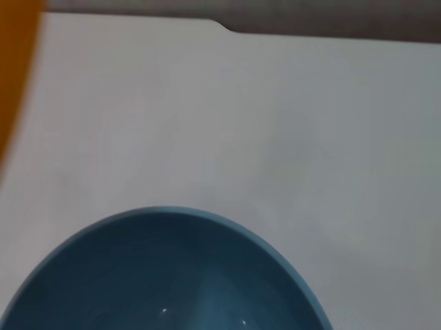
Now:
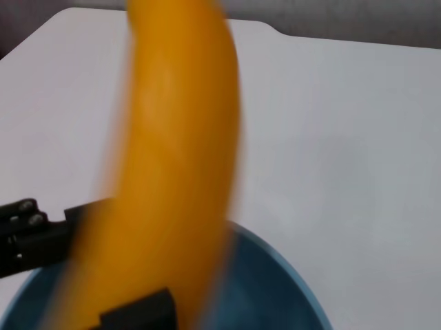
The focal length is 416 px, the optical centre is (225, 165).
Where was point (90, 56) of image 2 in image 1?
[46, 62]
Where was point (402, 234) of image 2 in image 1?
[343, 221]
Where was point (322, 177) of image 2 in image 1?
[270, 172]
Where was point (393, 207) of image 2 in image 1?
[335, 197]
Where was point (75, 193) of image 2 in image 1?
[29, 199]
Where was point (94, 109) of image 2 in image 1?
[50, 115]
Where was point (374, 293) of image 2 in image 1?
[316, 279]
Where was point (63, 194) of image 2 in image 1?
[16, 200]
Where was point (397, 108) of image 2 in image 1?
[341, 103]
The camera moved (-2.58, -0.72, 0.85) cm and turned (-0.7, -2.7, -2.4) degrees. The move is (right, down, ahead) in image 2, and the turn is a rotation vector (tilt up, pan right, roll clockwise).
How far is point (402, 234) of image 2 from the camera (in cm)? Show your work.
Match in image 1: (343, 221)
Lens distortion: small
With the camera's turn undone = (343, 221) rotated by (0.7, 2.7, 2.4) degrees = (362, 222)
Parallax in x = 362 − 402 = -40 px
Pixels from centre = 362 − 225 = 137 px
Depth = (focal length × move right − pixels from centre × move ahead) ÷ parallax = (416 × (-2.58) − 137 × 0.85) ÷ (-40) = (-1073.28 − 116.45) ÷ (-40) = -1189.73 ÷ (-40) = 29.7 cm
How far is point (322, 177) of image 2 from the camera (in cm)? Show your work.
Match in image 1: (270, 172)
Lens distortion: small
With the camera's turn undone = (270, 172) rotated by (0.7, 2.7, 2.4) degrees = (290, 169)
Parallax in x = 290 − 322 = -32 px
Pixels from centre = 290 − 225 = 65 px
Depth = (focal length × move right − pixels from centre × move ahead) ÷ parallax = (416 × (-2.58) − 65 × 0.85) ÷ (-32) = (-1073.28 − 55.25) ÷ (-32) = -1128.53 ÷ (-32) = 35.3 cm
